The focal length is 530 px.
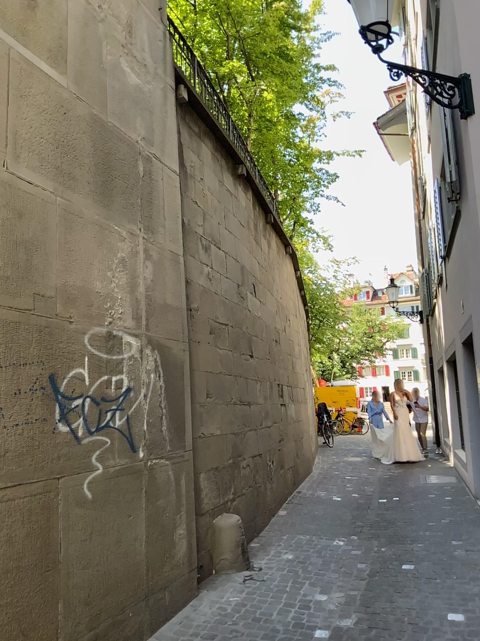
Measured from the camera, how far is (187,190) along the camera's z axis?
4.94 metres

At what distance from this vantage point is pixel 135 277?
12.8 feet

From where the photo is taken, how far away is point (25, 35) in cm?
314

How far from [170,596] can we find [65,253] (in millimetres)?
2541

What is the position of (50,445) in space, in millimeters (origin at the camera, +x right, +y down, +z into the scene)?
(-1049, 696, 2928)

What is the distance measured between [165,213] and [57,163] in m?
1.26

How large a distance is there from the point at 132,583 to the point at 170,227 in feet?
8.73

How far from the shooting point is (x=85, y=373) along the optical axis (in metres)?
3.26

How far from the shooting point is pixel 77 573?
3018mm

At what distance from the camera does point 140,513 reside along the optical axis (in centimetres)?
365

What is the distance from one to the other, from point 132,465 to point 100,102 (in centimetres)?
253

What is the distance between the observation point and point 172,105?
4844mm

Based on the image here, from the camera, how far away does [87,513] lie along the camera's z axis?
10.3 feet

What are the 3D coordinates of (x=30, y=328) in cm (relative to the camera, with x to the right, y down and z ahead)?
(-114, 5, 288)

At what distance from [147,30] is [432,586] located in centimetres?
514

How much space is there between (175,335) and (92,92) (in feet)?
6.21

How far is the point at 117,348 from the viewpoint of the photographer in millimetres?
3600

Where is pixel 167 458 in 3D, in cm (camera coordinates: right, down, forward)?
(-56, 107, 408)
